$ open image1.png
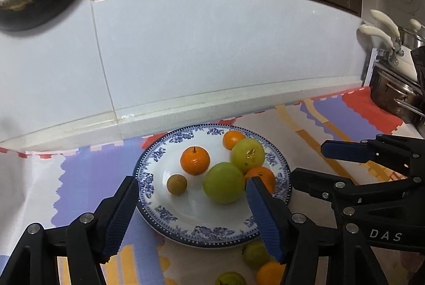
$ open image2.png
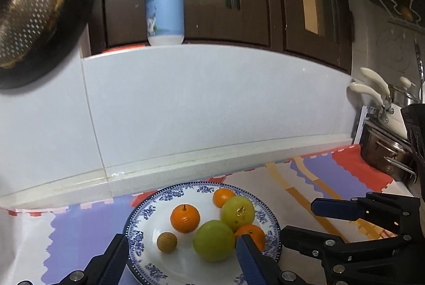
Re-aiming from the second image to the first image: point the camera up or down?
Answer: Down.
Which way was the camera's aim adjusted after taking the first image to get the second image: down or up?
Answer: Up.
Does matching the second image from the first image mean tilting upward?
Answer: Yes.
